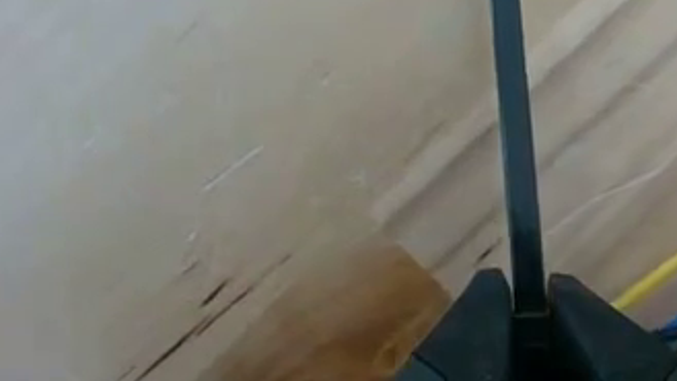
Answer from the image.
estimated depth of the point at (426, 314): 12.4 centimeters
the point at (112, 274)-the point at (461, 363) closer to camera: the point at (461, 363)
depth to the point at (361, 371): 12.5 centimeters
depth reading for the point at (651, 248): 11.9 centimeters
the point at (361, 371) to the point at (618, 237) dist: 5.5 centimeters
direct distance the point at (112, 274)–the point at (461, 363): 7.6 centimeters
